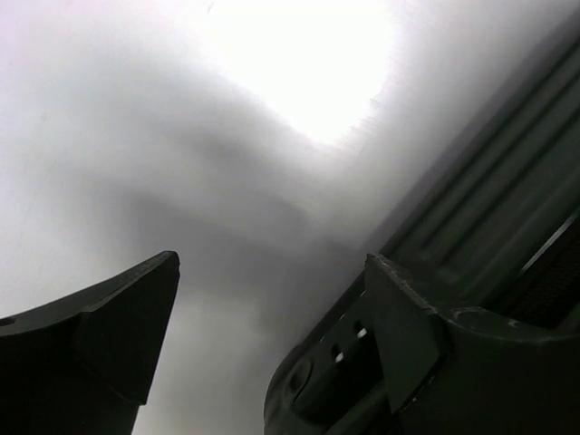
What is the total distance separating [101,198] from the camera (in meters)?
0.206

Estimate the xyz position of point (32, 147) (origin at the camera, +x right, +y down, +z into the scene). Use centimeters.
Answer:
(-13.9, -4.1, 19.5)

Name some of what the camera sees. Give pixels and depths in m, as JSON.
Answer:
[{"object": "suitcase shell", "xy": [507, 190], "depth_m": 0.140}]

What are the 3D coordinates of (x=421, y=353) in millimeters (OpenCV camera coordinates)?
(35, 33, 89)

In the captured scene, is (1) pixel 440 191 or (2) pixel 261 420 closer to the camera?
(1) pixel 440 191

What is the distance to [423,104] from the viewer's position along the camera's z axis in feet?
0.661

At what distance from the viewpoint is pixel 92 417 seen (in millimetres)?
86

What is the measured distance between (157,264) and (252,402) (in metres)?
0.181

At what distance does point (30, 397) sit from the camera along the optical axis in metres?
0.066

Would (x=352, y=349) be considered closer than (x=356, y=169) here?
Yes

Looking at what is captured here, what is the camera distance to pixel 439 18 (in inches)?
7.39

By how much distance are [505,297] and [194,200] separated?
161mm

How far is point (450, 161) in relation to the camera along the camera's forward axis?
0.701ft

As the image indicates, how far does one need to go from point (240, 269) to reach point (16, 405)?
16.4 cm

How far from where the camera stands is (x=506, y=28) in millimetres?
192

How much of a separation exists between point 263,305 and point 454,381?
0.173m

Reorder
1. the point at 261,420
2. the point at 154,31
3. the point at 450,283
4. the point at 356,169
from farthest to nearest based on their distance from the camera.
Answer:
the point at 261,420
the point at 356,169
the point at 154,31
the point at 450,283

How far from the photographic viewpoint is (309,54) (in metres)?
0.189
